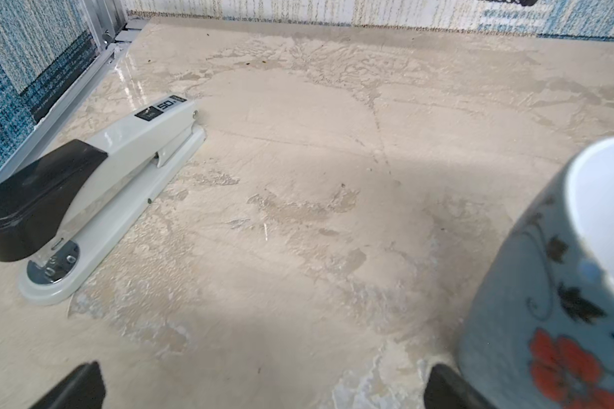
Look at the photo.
Does reaching the light-blue handled mug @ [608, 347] mean moving the hand left or right?

Right.

Is the stapler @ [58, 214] at a distance of less than 20 cm from the tips of the gripper fingers?

Yes.

To grab the red flower motif, do I steer left or right?

Right.

From the camera's perspective on the wrist, up or down to point at the light-blue handled mug?

Up.

Please tell me how far I should go up or down in the gripper's own frame to center on the red flower motif. (Unit: centimeters)

0.7 cm up.

